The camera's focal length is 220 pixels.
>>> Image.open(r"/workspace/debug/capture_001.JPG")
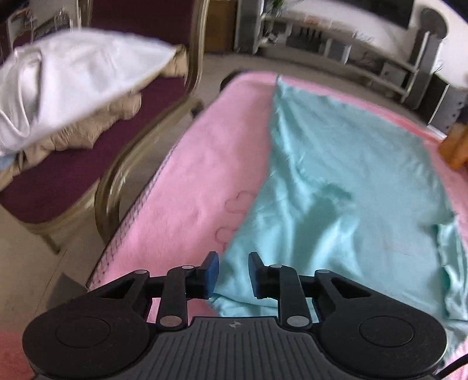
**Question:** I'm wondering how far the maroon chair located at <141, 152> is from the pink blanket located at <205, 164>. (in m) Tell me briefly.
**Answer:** Around 0.081m, point to point.

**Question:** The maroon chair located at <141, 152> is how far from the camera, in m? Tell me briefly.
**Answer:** Estimated at 0.239m.

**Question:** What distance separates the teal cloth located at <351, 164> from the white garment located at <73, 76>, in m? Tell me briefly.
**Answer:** That's roughly 0.341m.

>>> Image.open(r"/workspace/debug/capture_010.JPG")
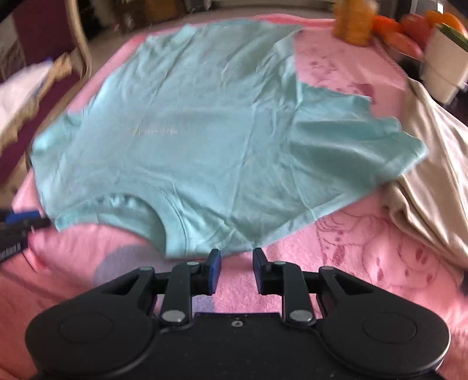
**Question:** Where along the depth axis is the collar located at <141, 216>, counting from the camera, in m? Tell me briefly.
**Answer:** Somewhere near 0.195m.

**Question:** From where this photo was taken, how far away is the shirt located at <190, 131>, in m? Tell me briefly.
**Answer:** Maybe 0.236m.

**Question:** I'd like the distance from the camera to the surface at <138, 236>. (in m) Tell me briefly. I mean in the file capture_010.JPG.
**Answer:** About 0.187m.

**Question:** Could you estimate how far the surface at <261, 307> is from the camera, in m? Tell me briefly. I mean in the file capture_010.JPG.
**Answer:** 0.147m, roughly.

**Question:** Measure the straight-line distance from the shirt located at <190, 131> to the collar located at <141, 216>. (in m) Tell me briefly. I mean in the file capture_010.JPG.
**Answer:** Roughly 0.110m in a straight line.

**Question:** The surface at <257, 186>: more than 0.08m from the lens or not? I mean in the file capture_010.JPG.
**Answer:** yes

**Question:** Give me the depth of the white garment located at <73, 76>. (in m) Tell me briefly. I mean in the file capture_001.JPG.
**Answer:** Roughly 0.121m from the viewpoint.

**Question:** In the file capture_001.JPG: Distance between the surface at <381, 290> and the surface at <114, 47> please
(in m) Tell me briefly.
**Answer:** Estimated: 0.351m.

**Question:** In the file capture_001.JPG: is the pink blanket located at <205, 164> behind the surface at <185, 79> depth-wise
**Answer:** no

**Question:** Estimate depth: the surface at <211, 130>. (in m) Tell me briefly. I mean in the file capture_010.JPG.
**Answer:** Looks like 0.233m.

